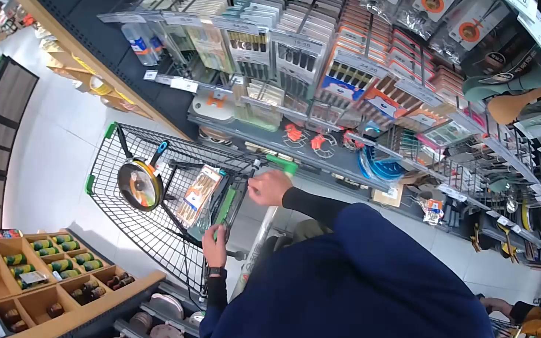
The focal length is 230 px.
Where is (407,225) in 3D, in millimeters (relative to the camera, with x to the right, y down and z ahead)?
(1030, 419, 1459)

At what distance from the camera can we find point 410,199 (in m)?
1.386

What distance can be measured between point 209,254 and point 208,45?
0.583 metres

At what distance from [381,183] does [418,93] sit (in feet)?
2.990

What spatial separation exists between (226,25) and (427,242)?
2.048 metres

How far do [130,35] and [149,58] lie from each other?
0.128 metres

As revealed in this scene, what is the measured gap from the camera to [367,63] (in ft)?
1.148

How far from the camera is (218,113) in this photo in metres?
1.210

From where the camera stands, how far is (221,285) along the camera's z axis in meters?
0.537

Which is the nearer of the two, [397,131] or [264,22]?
[264,22]

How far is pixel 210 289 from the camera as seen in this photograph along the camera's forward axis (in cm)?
52.2

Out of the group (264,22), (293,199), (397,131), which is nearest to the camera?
(264,22)

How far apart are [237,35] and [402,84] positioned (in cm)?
38.2

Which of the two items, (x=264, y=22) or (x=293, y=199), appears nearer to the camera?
(x=264, y=22)

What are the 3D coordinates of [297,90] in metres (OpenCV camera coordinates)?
(0.081, -0.244, 0.673)

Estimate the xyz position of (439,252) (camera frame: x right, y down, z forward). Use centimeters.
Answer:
(155.8, 76.1, 156.7)

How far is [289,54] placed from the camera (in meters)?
0.483

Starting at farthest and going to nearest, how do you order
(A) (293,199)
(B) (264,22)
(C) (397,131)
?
(C) (397,131)
(A) (293,199)
(B) (264,22)

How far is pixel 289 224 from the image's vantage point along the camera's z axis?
5.039 ft

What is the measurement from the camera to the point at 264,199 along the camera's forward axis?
1.845 feet

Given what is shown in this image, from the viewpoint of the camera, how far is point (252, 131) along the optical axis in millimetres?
1200

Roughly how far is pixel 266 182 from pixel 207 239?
0.247 metres
